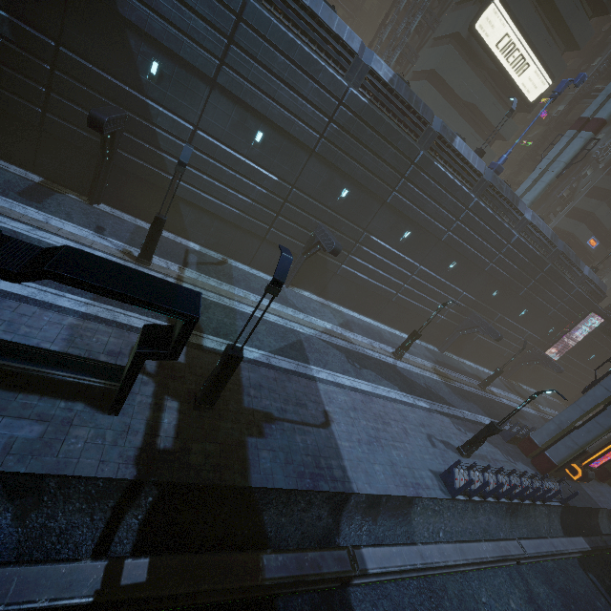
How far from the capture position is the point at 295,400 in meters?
12.5

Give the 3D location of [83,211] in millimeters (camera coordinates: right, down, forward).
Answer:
(-10984, -4653, 15117)

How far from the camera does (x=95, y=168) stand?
1552 centimetres

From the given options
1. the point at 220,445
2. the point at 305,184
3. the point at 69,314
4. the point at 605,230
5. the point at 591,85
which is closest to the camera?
the point at 220,445

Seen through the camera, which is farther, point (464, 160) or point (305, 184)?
point (464, 160)

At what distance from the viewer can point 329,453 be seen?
1118cm

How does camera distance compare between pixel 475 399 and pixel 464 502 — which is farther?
pixel 475 399

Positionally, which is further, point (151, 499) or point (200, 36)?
point (200, 36)

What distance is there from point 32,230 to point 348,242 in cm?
1682

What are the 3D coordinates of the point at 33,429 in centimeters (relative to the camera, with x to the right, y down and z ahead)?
(-610, 278, 686)

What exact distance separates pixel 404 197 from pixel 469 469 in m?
16.3

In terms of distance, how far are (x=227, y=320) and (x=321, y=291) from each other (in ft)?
35.1

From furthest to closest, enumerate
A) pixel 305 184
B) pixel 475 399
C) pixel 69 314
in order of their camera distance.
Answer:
pixel 475 399
pixel 305 184
pixel 69 314

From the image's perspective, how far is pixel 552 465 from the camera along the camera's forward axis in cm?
1947

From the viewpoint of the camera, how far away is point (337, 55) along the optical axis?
15.8 metres

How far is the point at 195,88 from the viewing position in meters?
15.0

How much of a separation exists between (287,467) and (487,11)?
120ft

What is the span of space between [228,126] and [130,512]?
17.0 m

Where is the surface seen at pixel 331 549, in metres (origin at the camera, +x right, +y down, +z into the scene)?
(0.75, 7.00, 8.77)

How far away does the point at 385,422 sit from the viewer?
14812 mm

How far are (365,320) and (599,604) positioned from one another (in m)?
19.1

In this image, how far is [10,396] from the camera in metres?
7.11

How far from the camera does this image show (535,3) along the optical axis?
2722 cm
